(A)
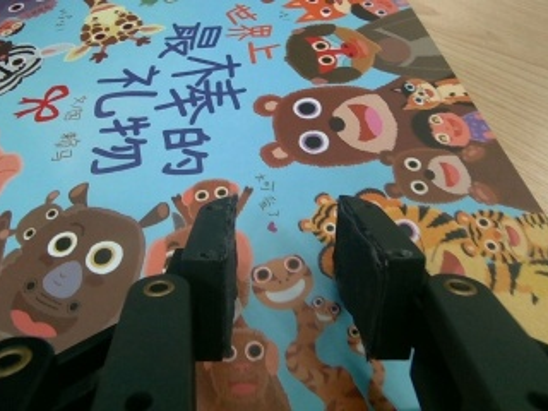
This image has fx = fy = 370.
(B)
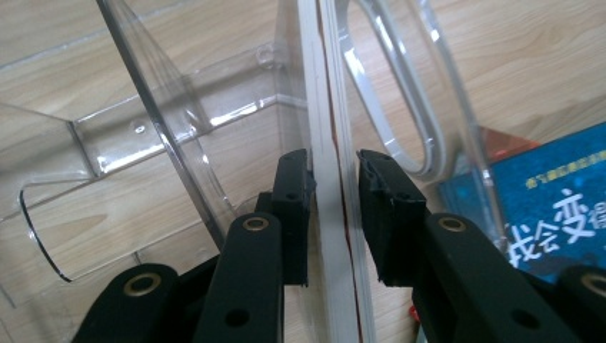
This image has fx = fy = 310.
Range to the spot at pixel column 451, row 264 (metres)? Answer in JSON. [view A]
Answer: {"result_m": 0.111}
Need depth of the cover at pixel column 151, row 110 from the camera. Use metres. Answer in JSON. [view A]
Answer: {"result_m": 0.152}
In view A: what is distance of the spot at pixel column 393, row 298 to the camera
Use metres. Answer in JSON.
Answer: {"result_m": 0.070}
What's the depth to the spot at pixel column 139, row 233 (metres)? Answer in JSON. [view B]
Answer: {"result_m": 0.215}
